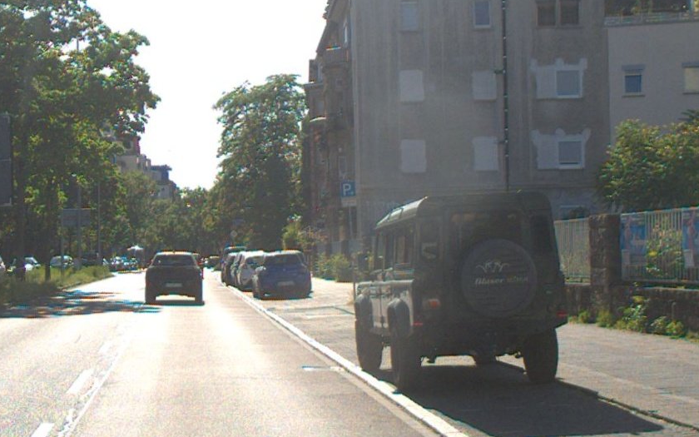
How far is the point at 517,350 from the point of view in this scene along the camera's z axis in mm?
15351

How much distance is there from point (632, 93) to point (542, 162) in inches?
236

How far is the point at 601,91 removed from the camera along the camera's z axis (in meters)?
74.8

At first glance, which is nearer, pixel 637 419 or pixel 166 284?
pixel 637 419

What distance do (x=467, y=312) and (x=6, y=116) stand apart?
38765mm

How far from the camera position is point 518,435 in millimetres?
11166

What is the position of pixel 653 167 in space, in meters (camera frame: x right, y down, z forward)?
(10.39, -1.64, 47.65)

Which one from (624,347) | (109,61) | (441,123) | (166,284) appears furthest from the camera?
(441,123)

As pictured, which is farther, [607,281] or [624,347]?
[607,281]

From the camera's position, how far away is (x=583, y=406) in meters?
12.9

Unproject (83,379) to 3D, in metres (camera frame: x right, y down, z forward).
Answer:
(-3.18, 1.84, 15.86)

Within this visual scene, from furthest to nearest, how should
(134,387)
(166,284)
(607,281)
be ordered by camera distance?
(166,284)
(607,281)
(134,387)

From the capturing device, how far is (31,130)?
4903 cm

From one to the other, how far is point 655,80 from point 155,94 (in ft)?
116

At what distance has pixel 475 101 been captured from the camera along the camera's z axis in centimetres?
7425

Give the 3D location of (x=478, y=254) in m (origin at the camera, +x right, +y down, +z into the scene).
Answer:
(1.31, 0.35, 14.06)

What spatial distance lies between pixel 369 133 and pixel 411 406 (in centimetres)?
6047

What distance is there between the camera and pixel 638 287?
2258cm

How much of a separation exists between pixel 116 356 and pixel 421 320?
6631mm

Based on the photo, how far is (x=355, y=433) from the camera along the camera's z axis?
11397 mm

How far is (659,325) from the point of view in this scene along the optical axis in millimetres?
21504

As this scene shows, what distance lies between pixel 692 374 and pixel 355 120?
61.0 metres

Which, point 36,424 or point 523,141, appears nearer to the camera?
point 36,424
